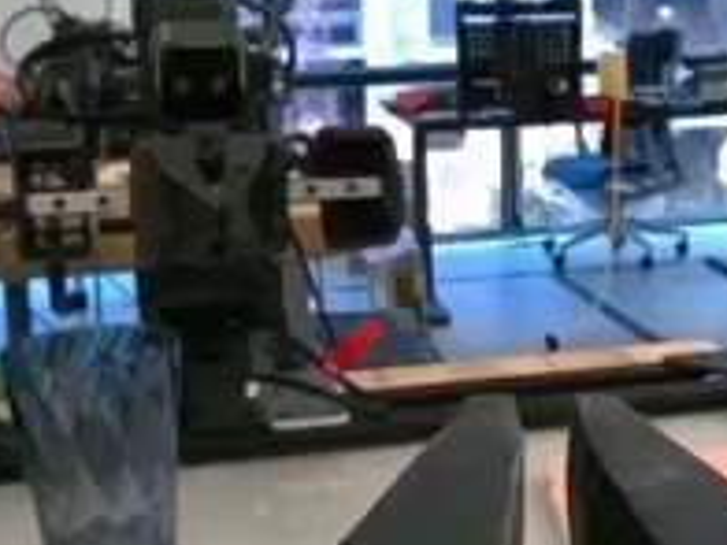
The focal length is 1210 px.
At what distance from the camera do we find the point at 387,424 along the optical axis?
75.6 cm

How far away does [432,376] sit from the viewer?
839 millimetres

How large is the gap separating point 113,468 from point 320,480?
0.15 meters

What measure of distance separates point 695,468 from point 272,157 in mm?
518

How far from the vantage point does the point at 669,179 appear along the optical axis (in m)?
4.22

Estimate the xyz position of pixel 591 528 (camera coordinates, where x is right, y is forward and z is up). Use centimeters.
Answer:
(1.8, 9.2, -2.0)

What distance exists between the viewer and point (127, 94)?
64.0 cm

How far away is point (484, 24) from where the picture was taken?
372.3cm

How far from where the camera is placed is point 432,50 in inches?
179.63

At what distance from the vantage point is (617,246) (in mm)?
4320

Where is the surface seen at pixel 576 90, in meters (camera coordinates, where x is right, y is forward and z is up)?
(0.681, 3.797, 0.577)

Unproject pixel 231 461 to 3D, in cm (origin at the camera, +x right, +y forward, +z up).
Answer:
(-7.8, 73.7, -11.4)

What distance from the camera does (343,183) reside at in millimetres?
617

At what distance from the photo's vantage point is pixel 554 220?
4.33m
